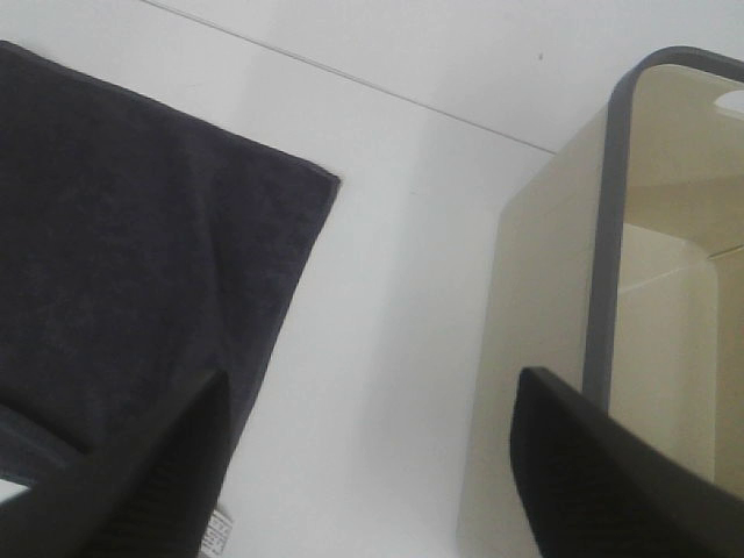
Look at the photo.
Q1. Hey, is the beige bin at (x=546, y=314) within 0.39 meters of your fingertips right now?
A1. Yes

